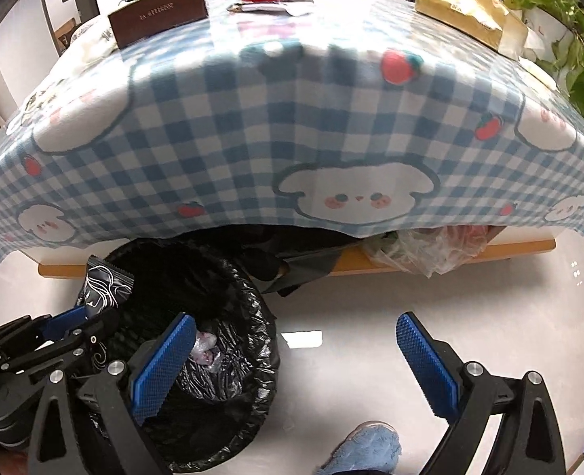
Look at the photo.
Give the depth of the packet near <106, 283> relative to the camera.
=> About 0.153 metres.
Please identify which of the blue checked cloth near <251, 145> and the blue slipper near <356, 457> is nearest the camera.
=> Pretty sure it's the blue checked cloth.
What distance separates the bin near <263, 319> from the camera?
=> It's about 0.223 metres away.
Guess how far point <380, 145> is from the lens.
=> I'd say 0.137 metres.
Estimate the distance from the camera to point <131, 308>.
=> Estimated at 0.316 metres.
